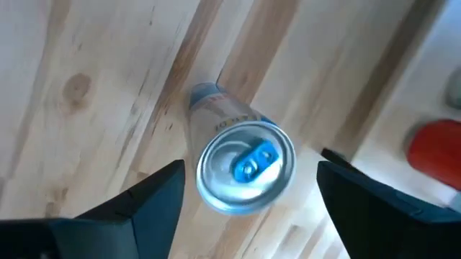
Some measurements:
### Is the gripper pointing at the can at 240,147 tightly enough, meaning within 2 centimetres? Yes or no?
Yes

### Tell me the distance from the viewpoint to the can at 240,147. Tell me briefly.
About 12.8 centimetres.

